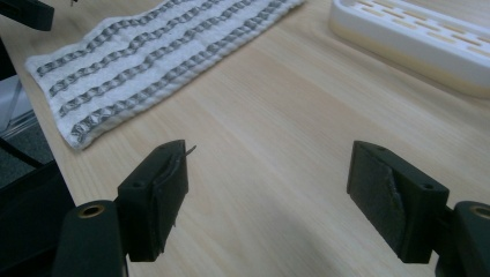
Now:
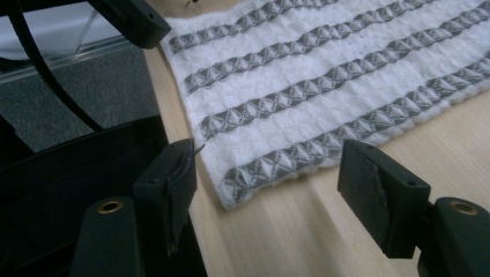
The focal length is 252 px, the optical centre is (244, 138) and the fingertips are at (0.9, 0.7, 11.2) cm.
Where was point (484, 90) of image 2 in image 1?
[243, 44]
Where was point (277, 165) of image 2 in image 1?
[102, 115]
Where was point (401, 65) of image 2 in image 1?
[191, 43]
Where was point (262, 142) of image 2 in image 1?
[95, 107]
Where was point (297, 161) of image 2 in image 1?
[115, 110]
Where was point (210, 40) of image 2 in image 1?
[66, 62]
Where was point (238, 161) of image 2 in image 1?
[79, 120]
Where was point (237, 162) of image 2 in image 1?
[78, 120]
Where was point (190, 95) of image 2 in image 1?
[52, 98]
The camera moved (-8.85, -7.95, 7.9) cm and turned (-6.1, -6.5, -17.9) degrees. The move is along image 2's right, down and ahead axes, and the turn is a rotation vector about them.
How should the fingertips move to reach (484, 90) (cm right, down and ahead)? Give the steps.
Match in image 1: (243, 44)
Lens distortion: small
With the camera's turn undone = (243, 44) rotated by (6.1, 6.5, 17.9) degrees = (307, 20)
Shift in x = 307 - 484 = -177 px
Pixels from centre = 307 - 244 = 63 px
Depth = (focal length * move right - pixels from centre * move ahead) / shift = (252 * (-8.85) - 63 * 7.9) / (-177) = (-2230.2 - 497.7) / (-177) = -2727.9 / (-177) = 15.4 cm
Right of the camera = (x - centre x) * depth / focal length = (484 - 244) * 15.4 / 252 = 14.7 cm
Down from the camera = (y - centre y) * depth / focal length = (90 - 138) * 15.4 / 252 = -2.9 cm
From the fingertips = (right, down, depth) - fingertips = (14.7, -2.9, 15.4) - (0.9, 0.7, 11.2) = (13.8, -3.6, 4.2) cm
Is that point where the fingertips would close? no
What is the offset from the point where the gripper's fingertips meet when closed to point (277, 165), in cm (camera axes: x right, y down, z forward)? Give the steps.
Match in image 1: (102, 115)
Lens distortion: small
With the camera's turn undone = (102, 115) rotated by (6.1, 6.5, 17.9) degrees = (152, 53)
Shift in x = 152 - 277 = -125 px
Pixels from centre = 152 - 244 = -92 px
Depth = (focal length * move right - pixels from centre * move ahead) / shift = (252 * (-8.85) - (-92) * 7.9) / (-125) = (-2230.2 - (-726.8)) / (-125) = -1503.4 / (-125) = 12.0 cm
Right of the camera = (x - centre x) * depth / focal length = (277 - 244) * 12.0 / 252 = 1.6 cm
Down from the camera = (y - centre y) * depth / focal length = (165 - 138) * 12.0 / 252 = 1.3 cm
From the fingertips = (right, down, depth) - fingertips = (1.6, 1.3, 12.0) - (0.9, 0.7, 11.2) = (0.7, 0.6, 0.8) cm
Is that point where the fingertips would close? maybe
